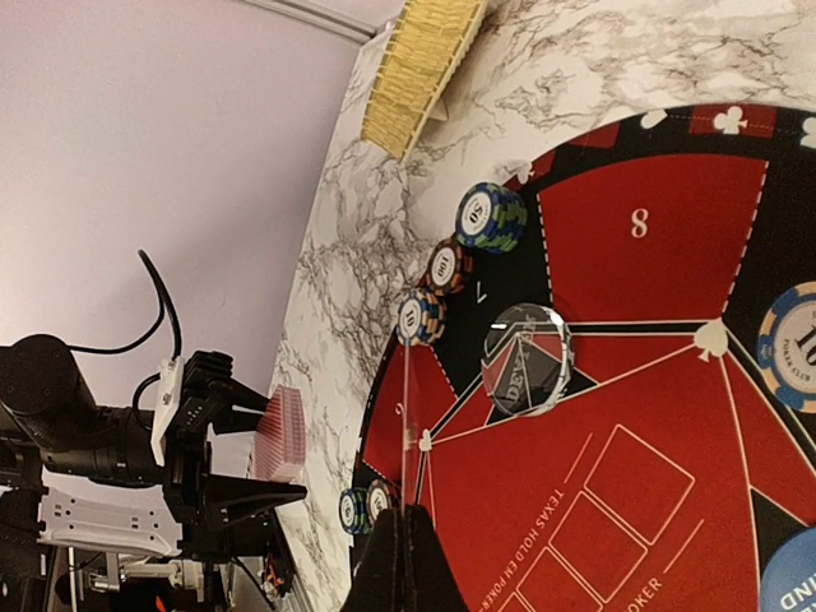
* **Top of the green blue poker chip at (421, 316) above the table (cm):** 2.0
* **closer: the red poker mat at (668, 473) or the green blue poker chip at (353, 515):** red poker mat
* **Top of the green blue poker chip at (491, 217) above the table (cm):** 2.7
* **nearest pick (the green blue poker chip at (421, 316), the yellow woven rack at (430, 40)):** green blue poker chip
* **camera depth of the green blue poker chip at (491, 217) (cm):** 24.1
